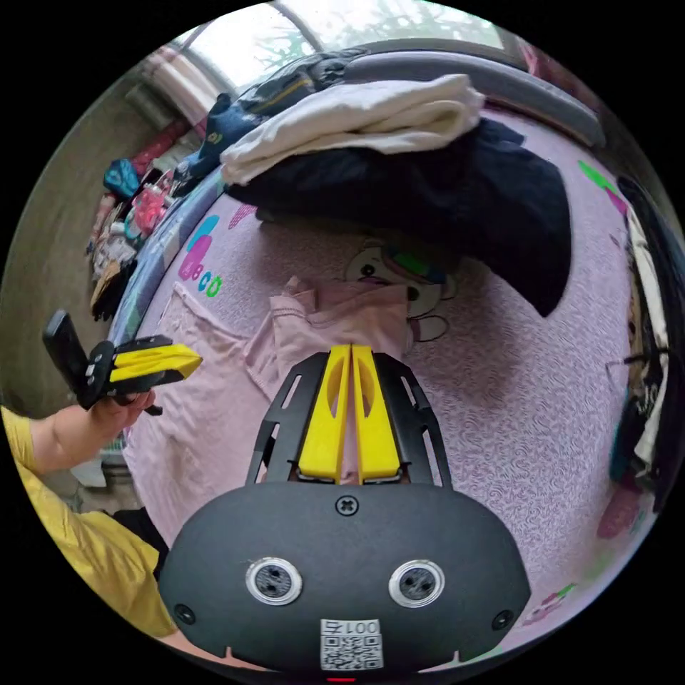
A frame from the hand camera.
Estimate how far from the lens the surface at (231,237) is. Measure in centimeters. Answer: ~33.6 cm.
how far is it the surface at (314,292) to the surface at (232,342)
Measure in centimeters. Answer: ~13.6 cm.
How far into the scene is the surface at (412,510), counting from the camera in centimeters? Answer: ~4.2 cm.
Which is further into the scene, the surface at (314,292) or the surface at (232,342)? Answer: The surface at (232,342).
